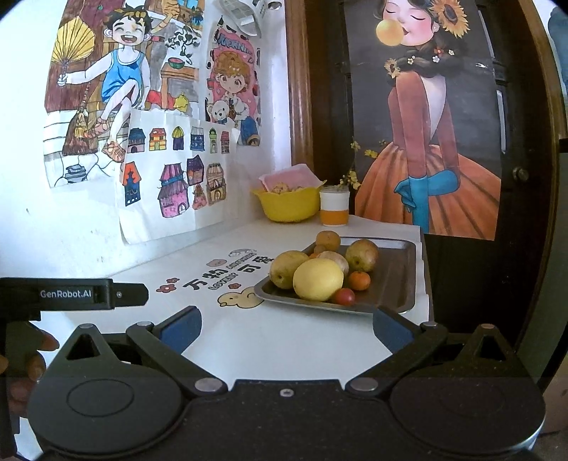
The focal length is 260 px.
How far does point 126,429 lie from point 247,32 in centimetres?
89.0

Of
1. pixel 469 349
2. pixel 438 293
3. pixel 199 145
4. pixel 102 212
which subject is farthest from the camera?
pixel 438 293

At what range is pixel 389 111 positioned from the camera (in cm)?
85.7

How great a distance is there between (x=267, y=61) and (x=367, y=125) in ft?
1.45

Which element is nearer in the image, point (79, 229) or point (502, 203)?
point (79, 229)

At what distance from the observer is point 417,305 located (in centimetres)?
29.5

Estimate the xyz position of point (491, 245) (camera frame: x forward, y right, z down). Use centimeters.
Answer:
(81.3, 80.1, 0.8)

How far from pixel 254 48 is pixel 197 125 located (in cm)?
39.5

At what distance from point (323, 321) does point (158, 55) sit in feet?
1.90

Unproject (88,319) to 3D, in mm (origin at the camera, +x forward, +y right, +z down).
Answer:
(268, -260, 100)

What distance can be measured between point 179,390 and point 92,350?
40 mm

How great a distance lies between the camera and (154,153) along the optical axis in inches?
17.77

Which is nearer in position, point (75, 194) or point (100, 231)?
point (75, 194)

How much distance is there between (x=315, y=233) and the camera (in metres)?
0.66

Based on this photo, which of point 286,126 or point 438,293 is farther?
point 438,293

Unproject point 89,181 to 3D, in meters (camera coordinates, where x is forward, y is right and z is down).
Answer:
(0.345, -0.329, -0.105)

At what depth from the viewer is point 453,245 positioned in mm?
890

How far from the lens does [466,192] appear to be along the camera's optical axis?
2.666ft

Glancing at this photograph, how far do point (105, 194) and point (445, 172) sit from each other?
1.02m

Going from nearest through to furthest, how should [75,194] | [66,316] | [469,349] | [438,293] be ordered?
[469,349]
[66,316]
[75,194]
[438,293]

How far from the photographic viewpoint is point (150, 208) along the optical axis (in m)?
0.47

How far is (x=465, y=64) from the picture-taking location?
653 millimetres

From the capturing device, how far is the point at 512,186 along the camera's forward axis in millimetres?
714
